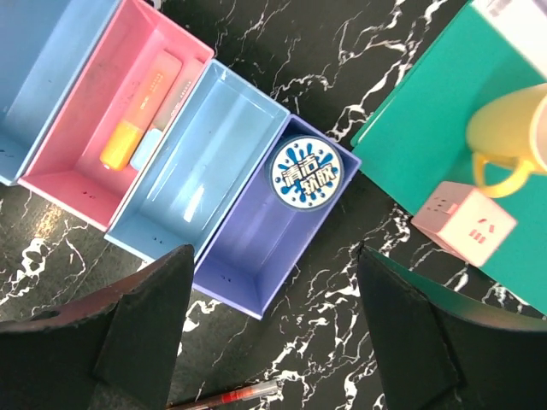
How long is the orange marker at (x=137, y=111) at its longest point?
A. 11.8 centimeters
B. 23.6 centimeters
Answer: A.
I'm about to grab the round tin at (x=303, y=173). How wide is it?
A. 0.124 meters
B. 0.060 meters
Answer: B.
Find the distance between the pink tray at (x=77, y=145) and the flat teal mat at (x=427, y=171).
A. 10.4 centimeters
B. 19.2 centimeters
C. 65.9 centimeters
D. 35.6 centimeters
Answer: D.
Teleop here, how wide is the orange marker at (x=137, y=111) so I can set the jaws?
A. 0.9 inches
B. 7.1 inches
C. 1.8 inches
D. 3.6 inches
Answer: A.
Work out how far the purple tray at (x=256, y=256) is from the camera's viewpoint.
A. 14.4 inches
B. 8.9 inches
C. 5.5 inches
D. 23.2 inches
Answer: A.
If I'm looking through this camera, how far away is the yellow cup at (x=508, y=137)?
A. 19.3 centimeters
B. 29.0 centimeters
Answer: B.
